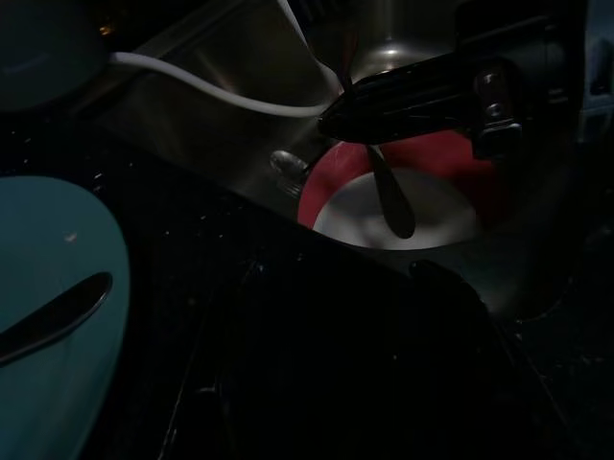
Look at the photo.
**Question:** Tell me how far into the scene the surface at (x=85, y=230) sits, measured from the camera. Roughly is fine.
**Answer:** Its depth is about 8 in.

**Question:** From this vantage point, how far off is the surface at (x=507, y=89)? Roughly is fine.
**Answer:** About 5 in from the camera.

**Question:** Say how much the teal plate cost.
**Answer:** I can't tell what the plate cost from a photo.

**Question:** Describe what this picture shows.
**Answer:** A dimly lit view of a metal sink holding a red and white dish and some utensils, with a teal plate on a dark speckled counter at the left and part of a black gripper reaching in.

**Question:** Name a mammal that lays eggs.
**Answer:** The platypus is a mammal that lays eggs.

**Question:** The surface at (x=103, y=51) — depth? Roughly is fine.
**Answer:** That's 13 in.

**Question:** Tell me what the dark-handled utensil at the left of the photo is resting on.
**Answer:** It is resting on a teal plate.

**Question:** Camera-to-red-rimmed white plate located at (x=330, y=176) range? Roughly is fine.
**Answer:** 17 in or so.

